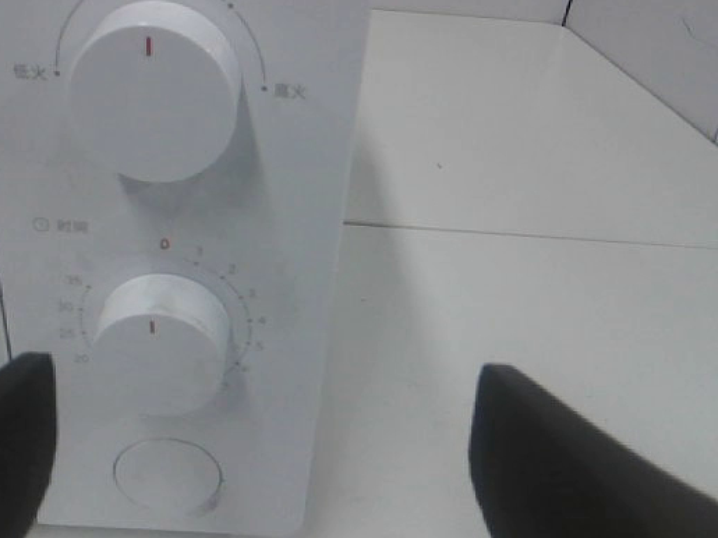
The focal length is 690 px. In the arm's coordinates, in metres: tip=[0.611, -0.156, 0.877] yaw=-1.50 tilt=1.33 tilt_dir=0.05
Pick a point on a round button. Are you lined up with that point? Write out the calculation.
Round button: pixel (167, 477)
Where the gripper would land, going straight down: below the image
Gap right in the image ≈ -0.024 m
Gap up in the image ≈ 0.064 m
Image right, in the arm's axes = (cos(yaw), sin(yaw)) = (cos(-1.50), sin(-1.50)) = (0.071, -0.997)
Image up, in the arm's axes = (-sin(yaw), cos(yaw)) = (0.997, 0.071)
Move = gap right × image right + gap up × image up = -0.024 × (0.071, -0.997) + 0.064 × (0.997, 0.071) = (0.062, 0.028) m
New position = tip + move = (0.611, -0.156) + (0.062, 0.028) = (0.673, -0.128) m
Distance to move = √(0.062² + 0.028²) = 0.068 m
Lined up (within 0.02 m)? 0.068 ≥ 0.02, so no
